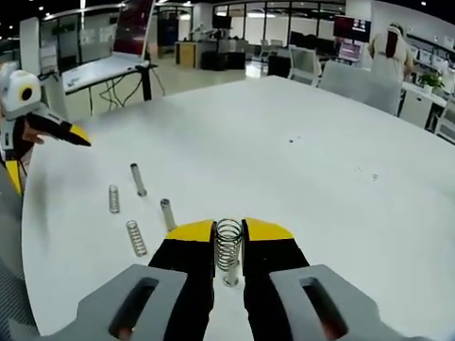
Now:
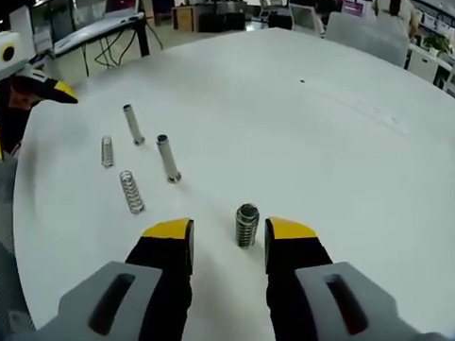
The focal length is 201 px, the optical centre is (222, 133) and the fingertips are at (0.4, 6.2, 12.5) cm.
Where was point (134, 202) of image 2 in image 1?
[138, 247]
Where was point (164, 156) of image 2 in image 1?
[166, 215]
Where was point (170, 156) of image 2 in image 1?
[171, 216]
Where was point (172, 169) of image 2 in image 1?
[171, 224]
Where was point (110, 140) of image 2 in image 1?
[117, 188]
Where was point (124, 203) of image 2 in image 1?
[129, 247]
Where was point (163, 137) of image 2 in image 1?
[166, 201]
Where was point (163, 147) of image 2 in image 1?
[166, 210]
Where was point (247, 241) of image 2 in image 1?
[231, 282]
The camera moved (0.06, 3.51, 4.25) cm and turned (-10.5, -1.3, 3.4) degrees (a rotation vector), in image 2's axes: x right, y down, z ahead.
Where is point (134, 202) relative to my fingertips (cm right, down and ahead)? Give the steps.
Match in image 1: (138, 247)
Lens distortion: too large to triangulate
Estimated depth ≈ 18.4 cm
Right of the camera ≈ -9.0 cm
Down from the camera ≈ 7.2 cm
From the fingertips = (right, down, depth) - fingertips = (-9.0, 7.2, 18.4) - (0.4, 6.2, 12.5) = (-9.4, 1.0, 5.9) cm
Between the fingers? no
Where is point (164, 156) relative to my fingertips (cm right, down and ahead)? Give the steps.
Match in image 1: (166, 215)
Lens distortion: too large to triangulate
Estimated depth ≈ 18.8 cm
Right of the camera ≈ -5.6 cm
Down from the camera ≈ 2.2 cm
From the fingertips = (right, down, depth) - fingertips = (-5.6, 2.2, 18.8) - (0.4, 6.2, 12.5) = (-6.0, -4.0, 6.3) cm
Between the fingers? no
